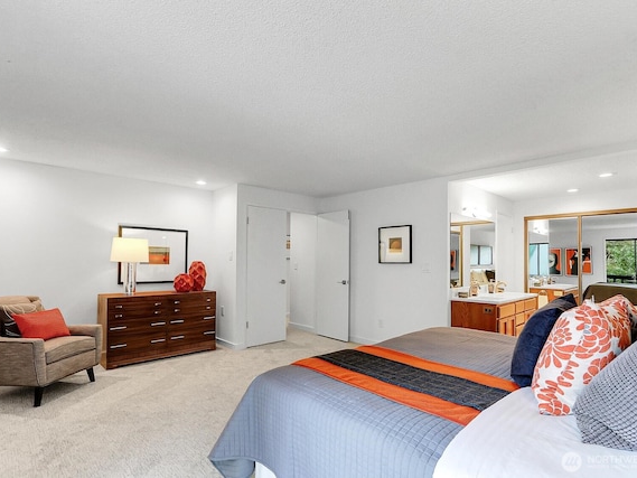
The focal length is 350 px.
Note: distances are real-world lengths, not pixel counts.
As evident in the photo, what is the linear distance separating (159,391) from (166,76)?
2.68 meters

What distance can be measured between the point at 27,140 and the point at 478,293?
17.8ft

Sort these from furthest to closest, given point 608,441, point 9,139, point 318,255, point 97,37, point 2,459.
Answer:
point 318,255 > point 9,139 > point 2,459 > point 97,37 > point 608,441

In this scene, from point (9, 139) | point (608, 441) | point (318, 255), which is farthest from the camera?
point (318, 255)

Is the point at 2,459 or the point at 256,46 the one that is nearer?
the point at 256,46

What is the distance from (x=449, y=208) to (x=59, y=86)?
3.98 metres

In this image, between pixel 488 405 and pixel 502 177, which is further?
pixel 502 177

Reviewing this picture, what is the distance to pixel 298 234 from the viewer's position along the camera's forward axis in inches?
257

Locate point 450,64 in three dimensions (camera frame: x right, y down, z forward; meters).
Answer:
(0.70, -0.93, 1.92)

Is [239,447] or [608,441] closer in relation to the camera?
[608,441]

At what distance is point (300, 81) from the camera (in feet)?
6.86

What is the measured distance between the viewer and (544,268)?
5760mm

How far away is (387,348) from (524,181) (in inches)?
138

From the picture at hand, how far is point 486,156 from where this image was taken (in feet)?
11.8

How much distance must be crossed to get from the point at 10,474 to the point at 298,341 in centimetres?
366

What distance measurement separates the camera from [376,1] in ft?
4.78

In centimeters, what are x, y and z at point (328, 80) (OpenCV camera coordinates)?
(6, -93, 208)

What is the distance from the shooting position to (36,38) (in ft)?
5.46

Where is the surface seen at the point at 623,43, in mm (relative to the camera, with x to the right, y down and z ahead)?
(1447, -933, 1746)

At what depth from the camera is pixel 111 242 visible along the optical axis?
14.4 feet

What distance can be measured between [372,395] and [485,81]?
1.84m

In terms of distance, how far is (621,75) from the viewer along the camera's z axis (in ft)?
6.73

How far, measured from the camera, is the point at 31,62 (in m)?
1.86
